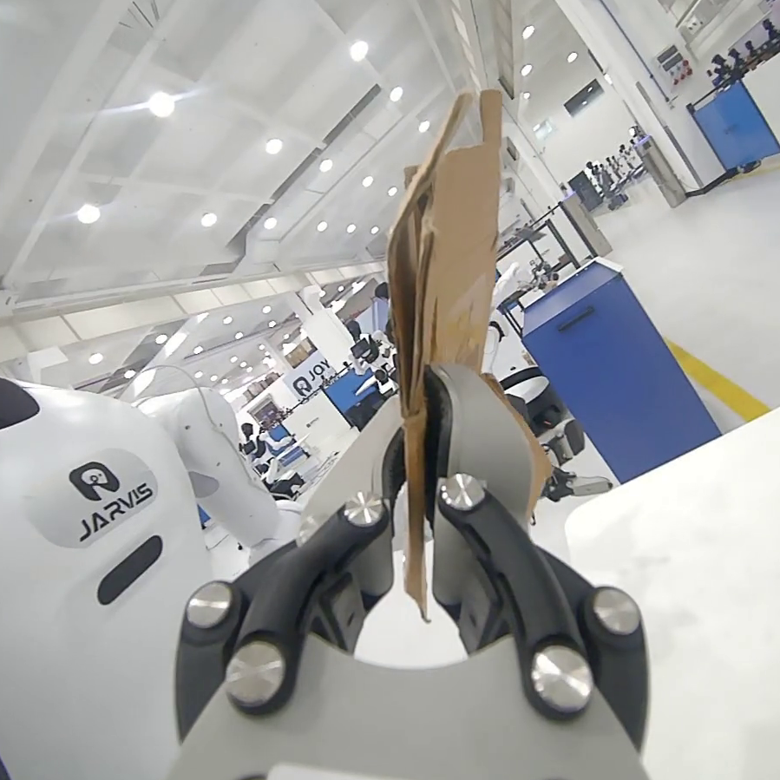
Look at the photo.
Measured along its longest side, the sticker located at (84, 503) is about 9 cm.
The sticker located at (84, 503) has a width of 6 cm.
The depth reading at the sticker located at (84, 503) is 30 cm.
